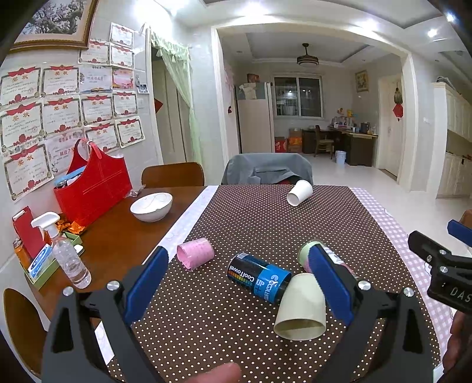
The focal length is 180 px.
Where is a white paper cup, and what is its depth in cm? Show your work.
Position in the image: (299, 192)
Edge pixels: (292, 186), (305, 199)
Apparent span = sqrt((305 - 292)**2 + (199 - 186)**2) = 18 px
Physical span ~ 6.5 cm
Depth = focal length * physical span / apparent span = 180 * 6.5 / 18 = 65.0 cm
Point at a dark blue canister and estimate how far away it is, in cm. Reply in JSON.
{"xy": [260, 278], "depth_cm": 28.8}
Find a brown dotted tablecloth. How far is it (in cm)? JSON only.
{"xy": [236, 324], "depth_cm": 26.0}
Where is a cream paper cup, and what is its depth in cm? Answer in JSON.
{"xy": [301, 308], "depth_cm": 21.1}
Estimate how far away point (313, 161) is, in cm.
379.7
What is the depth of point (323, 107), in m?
4.259
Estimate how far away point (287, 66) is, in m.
3.919
